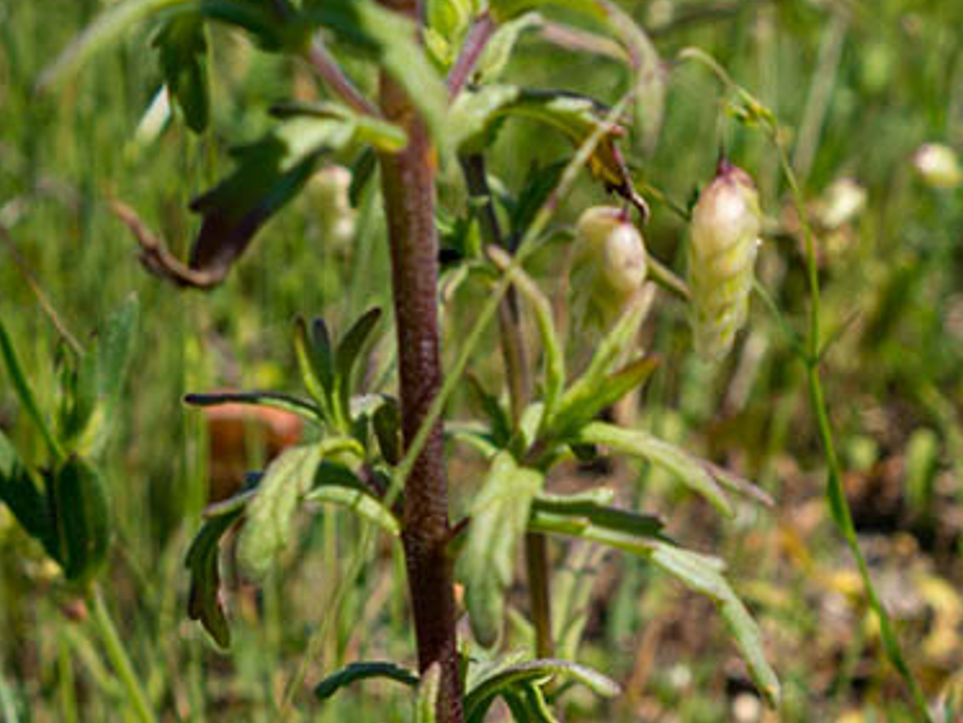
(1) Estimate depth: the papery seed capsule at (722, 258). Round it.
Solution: Depth: 8 inches.
